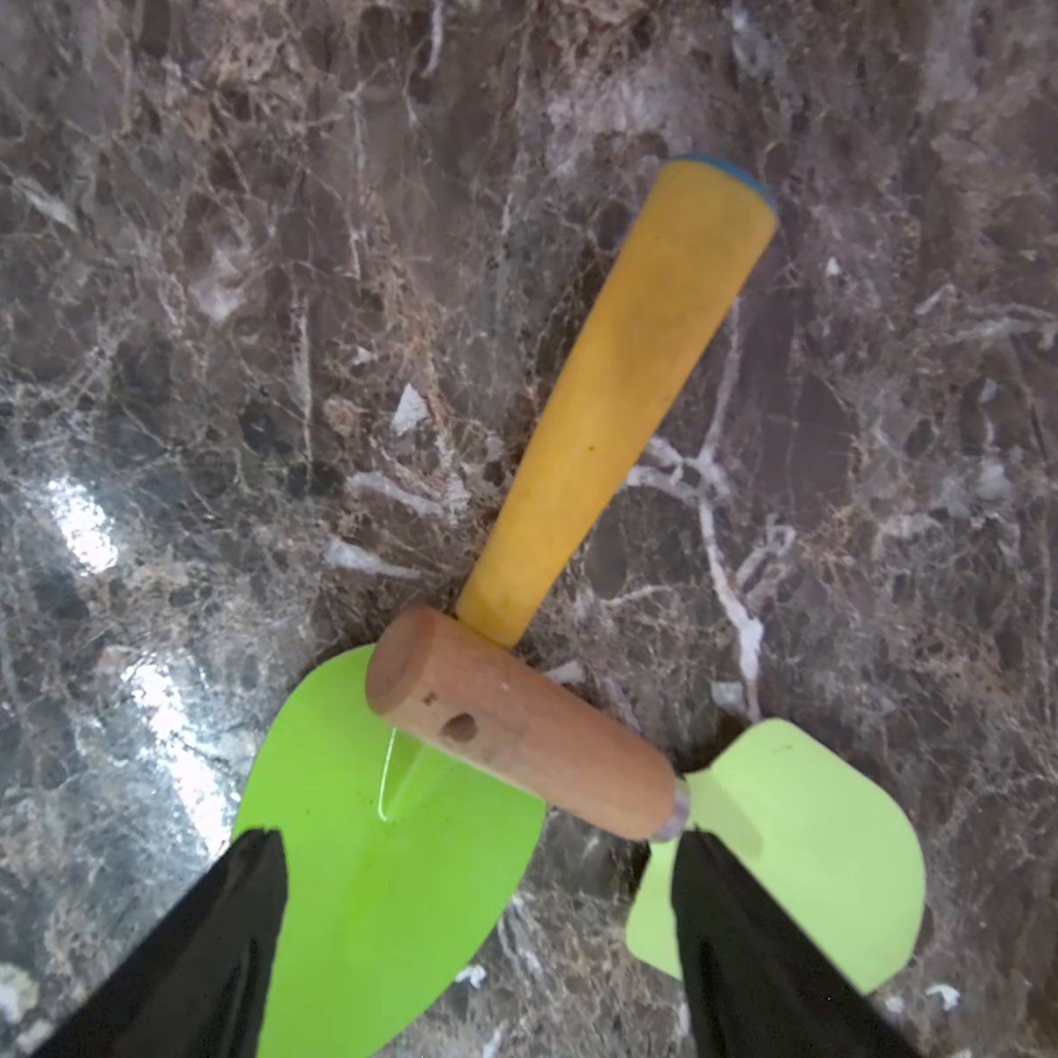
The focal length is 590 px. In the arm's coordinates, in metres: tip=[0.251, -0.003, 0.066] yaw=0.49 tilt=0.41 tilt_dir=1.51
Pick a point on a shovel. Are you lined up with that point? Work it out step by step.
Shovel: at (411, 839)
Going straight down, the gripper lands at: (425, 708)
Error right in the picture: about -0.005 m
Error up in the picture: about -0.028 m
Picture right, in the arm's axes = (cos(yaw), sin(yaw)) = (cos(0.49), sin(0.49)) = (0.882, 0.471)
Picture up, in the arm's axes = (-sin(yaw), cos(yaw)) = (-0.471, 0.882)
Move = error right * picture right + error up * picture up = -0.005 * (0.882, 0.471) + (-0.028) * (-0.471, 0.882) = (0.009, -0.027) m
New position = tip + move = (0.251, -0.003) + (0.009, -0.027) = (0.260, -0.030) m
Distance to move = sqrt(0.009^2 + (-0.027)^2) = 0.028 m
Lined up (within 0.02 m)? 0.028 >= 0.02, so no
